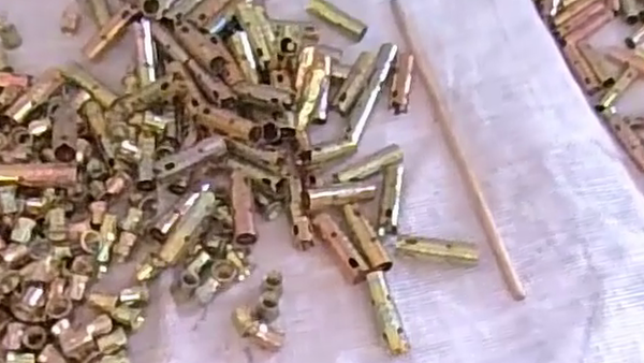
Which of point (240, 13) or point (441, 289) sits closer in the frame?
point (441, 289)

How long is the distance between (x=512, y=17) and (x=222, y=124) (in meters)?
0.221

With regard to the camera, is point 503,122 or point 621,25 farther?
point 621,25

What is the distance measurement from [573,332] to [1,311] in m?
0.268

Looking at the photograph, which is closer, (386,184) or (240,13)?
(386,184)

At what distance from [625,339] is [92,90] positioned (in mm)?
309

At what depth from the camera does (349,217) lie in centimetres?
38.2

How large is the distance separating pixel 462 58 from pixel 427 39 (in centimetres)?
2.5

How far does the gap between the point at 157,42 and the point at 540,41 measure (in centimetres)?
24.4

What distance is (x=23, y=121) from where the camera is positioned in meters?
0.393

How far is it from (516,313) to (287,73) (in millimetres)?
178

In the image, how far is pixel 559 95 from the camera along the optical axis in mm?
460

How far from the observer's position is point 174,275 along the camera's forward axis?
0.360 metres

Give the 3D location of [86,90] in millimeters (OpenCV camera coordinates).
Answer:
(-134, -52, 419)

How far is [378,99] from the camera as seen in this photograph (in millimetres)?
433

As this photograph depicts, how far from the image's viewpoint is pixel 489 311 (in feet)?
1.195

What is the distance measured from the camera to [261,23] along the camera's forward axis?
43.8 centimetres

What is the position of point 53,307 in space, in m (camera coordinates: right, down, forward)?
(-0.124, 0.058, 0.338)

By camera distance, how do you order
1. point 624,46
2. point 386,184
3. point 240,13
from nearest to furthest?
point 386,184 < point 240,13 < point 624,46

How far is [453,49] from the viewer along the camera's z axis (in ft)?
1.528

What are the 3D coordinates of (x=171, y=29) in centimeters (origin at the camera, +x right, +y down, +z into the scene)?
(-8.8, -8.9, 43.3)

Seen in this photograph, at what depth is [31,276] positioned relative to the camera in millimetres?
343

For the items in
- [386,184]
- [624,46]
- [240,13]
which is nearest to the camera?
[386,184]
